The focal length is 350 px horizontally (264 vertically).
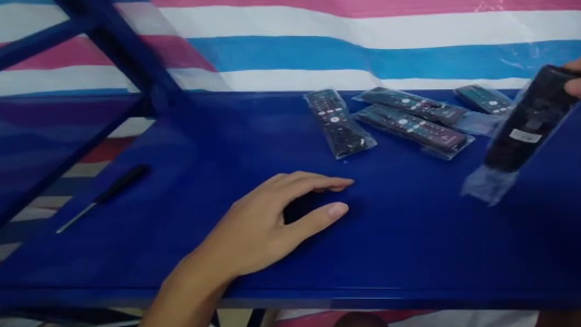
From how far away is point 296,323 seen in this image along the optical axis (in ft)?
3.80

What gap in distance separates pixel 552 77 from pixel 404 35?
0.29m

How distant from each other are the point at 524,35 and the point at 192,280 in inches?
21.14

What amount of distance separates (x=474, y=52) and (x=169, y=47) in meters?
0.45

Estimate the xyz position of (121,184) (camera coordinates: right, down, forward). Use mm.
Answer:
(-185, 28, 524)

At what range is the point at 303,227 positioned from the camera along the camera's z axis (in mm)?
320

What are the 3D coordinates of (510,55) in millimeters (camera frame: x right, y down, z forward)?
(309, -211, 427)

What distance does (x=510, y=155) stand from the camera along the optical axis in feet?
0.94

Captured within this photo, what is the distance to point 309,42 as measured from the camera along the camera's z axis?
52.3 cm

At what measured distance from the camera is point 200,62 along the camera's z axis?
0.60m

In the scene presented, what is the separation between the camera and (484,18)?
0.40 meters

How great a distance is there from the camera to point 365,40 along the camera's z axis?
0.47m

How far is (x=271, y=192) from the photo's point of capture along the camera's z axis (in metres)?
0.36

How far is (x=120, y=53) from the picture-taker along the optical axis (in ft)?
2.01

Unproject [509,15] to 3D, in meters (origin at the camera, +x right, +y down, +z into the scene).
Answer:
(0.288, -0.271, 0.392)
